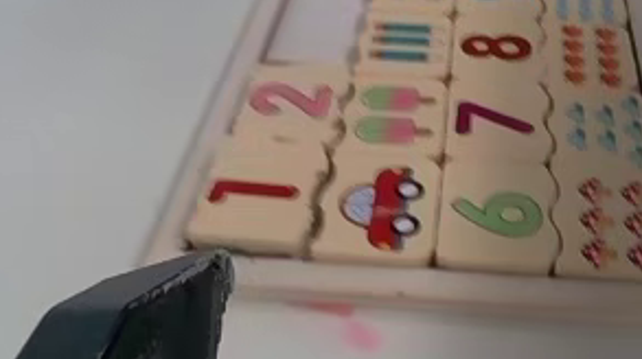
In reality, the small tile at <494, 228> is 26 millimeters wide.
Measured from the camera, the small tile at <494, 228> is 206 millimeters away.
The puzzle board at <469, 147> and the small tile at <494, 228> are 31 millimeters apart.
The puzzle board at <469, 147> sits 228 millimeters from the camera.
